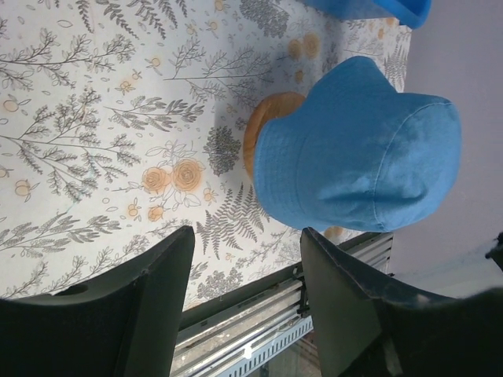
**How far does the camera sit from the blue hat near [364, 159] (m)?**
Around 0.280 m.

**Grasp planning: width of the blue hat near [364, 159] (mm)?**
Around 207 mm.

